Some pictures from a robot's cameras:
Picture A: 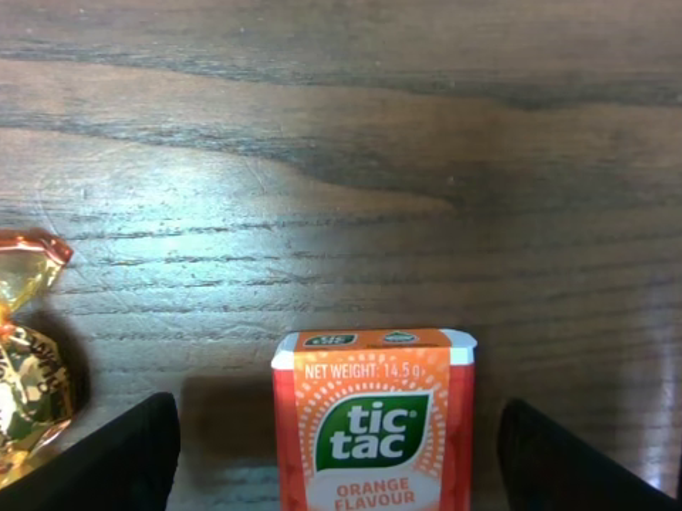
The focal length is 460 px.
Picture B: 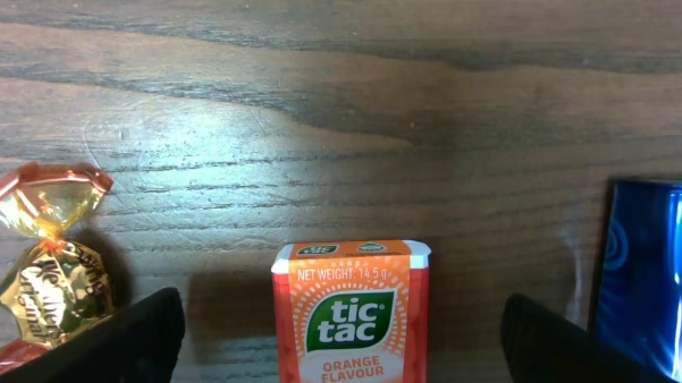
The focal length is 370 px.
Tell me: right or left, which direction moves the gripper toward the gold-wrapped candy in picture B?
left
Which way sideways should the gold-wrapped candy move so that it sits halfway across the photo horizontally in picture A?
right
